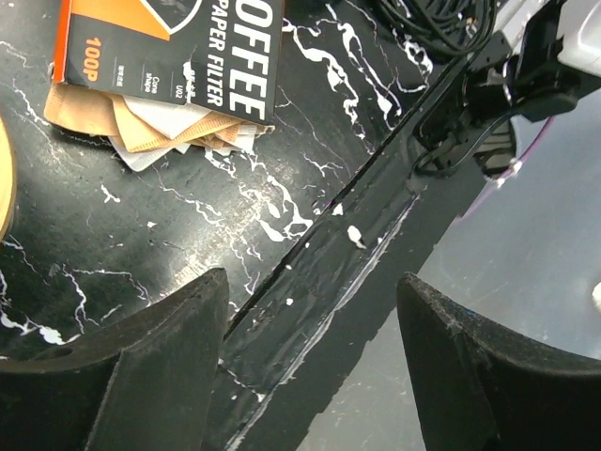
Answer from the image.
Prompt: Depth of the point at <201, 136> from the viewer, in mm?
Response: 281 mm.

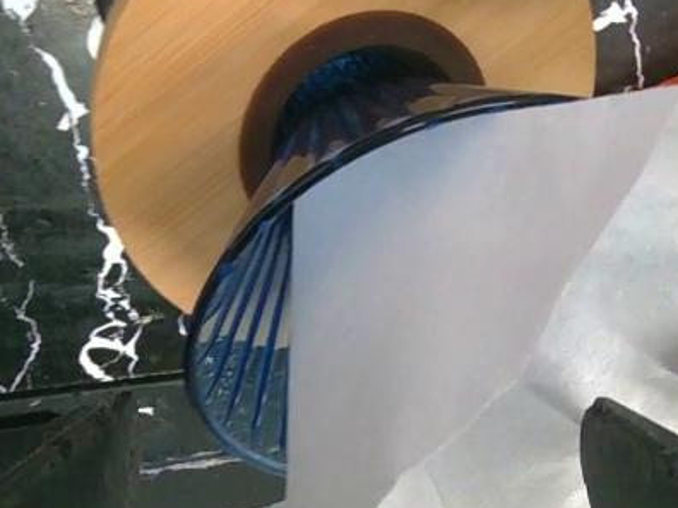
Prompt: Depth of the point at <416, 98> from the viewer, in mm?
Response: 142 mm.

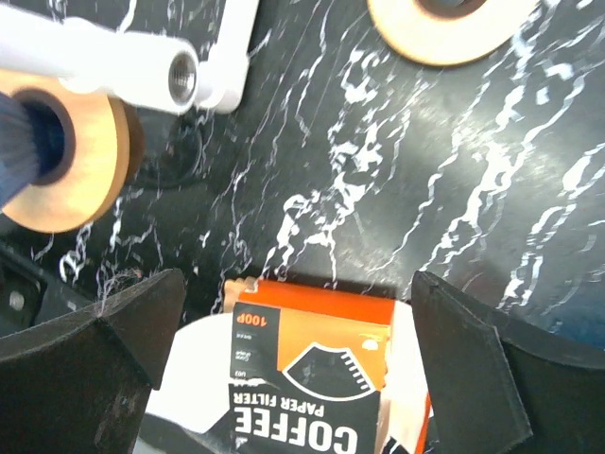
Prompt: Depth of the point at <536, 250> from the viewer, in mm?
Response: 322 mm.

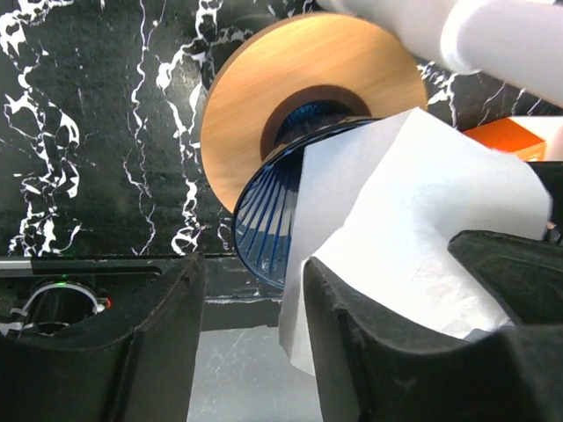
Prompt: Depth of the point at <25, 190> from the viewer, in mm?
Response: 319 mm.

